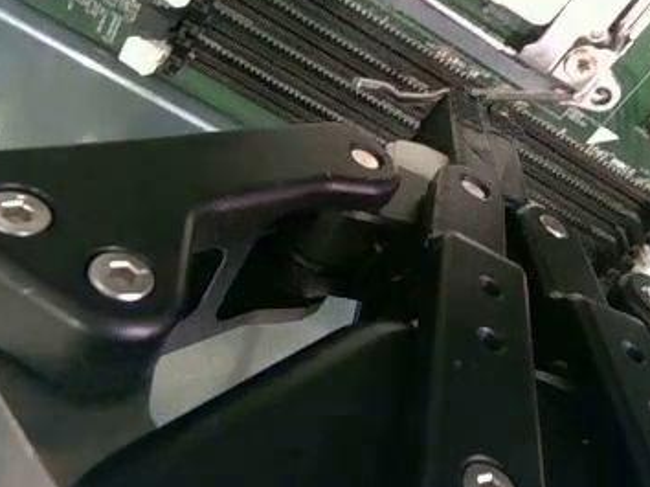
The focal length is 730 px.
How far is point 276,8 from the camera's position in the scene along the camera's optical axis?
0.594 feet

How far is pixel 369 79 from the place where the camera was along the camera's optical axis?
0.624 feet

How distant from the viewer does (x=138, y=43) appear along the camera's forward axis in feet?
0.58

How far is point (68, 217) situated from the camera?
0.08 m

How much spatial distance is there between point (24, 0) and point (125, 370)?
0.15m

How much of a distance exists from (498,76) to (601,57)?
0.03 m

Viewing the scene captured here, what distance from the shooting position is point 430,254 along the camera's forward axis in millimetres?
96

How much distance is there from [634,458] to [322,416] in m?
0.03

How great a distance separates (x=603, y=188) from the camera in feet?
0.65

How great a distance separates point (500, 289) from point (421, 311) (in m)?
0.01

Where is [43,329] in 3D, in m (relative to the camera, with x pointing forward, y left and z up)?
(0.070, 0.025, -0.008)

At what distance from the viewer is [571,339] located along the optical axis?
9.5 cm

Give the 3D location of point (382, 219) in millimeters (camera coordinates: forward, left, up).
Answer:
(109, -9, 4)

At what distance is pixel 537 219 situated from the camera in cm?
12.1

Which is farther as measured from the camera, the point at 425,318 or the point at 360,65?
the point at 360,65

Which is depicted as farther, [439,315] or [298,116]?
[298,116]
